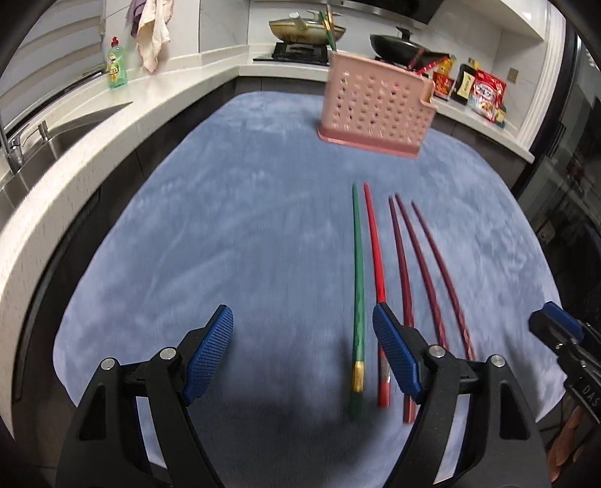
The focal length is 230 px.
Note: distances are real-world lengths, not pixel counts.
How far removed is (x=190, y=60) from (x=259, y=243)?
76.4 cm

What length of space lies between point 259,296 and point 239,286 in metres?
0.02

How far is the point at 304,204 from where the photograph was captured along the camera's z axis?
0.776ft

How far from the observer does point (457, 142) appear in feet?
1.61

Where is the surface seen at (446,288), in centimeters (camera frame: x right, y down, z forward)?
(14.5, 4.5, 19.4)

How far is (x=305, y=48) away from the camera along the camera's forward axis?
713 mm

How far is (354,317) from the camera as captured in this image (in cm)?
16.7

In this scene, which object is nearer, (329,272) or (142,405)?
(142,405)

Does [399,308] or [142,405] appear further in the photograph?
[399,308]

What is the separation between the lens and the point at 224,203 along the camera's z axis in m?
0.23

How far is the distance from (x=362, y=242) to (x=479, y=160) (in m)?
0.52

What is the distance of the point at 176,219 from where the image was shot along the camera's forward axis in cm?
20.7

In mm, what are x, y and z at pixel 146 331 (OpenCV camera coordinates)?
(-117, 67, 137)

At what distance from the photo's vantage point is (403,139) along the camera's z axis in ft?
1.07

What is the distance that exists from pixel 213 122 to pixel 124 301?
0.34 meters

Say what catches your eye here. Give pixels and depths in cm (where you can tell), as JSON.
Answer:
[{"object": "green soap bottle", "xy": [117, 63]}, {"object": "pink perforated holder", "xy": [375, 109], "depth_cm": 28.9}, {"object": "blue cloth", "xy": [225, 233], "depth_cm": 20.3}, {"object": "white counter", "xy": [94, 149]}, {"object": "sink", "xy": [45, 146]}]

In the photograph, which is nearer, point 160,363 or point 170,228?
point 160,363

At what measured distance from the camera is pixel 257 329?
0.15 meters
